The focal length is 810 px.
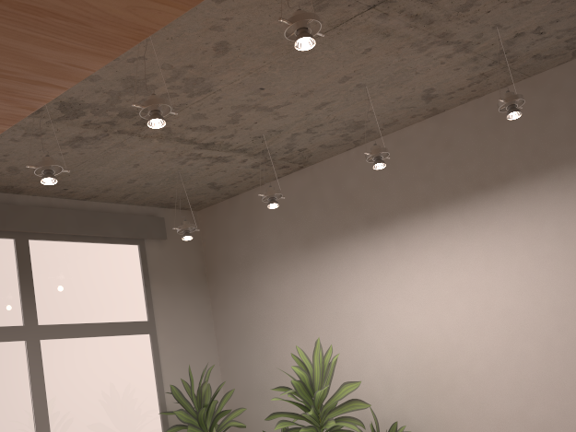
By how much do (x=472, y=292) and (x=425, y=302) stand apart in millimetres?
352

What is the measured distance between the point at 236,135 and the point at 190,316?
190 cm

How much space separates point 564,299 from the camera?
4.61m

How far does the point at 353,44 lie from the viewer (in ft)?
13.3

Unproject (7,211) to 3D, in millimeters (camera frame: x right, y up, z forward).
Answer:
(-1856, 25, 5479)

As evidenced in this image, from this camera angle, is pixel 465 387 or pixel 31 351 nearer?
pixel 465 387

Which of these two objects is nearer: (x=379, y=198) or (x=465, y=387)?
(x=465, y=387)

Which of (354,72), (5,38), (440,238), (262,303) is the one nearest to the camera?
(5,38)

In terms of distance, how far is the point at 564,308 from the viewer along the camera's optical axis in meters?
4.60

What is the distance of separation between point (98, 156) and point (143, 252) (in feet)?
4.34

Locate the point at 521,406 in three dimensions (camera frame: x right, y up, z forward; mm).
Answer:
(1391, -1135, 4733)

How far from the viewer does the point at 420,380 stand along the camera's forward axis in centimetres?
522

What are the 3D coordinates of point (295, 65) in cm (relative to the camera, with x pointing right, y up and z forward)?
(4, 75, 421)

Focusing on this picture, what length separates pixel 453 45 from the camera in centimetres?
426

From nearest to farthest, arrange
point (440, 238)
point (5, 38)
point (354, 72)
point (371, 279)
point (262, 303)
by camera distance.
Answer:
point (5, 38) < point (354, 72) < point (440, 238) < point (371, 279) < point (262, 303)

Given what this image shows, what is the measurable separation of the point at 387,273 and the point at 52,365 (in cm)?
233

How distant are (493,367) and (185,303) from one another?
8.54ft

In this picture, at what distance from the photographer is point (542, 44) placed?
4414 millimetres

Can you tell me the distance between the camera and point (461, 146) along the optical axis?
515 centimetres

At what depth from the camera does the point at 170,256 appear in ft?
21.2

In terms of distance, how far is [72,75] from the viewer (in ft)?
6.87

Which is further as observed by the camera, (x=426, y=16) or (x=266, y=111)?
(x=266, y=111)

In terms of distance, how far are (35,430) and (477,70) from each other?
3541mm
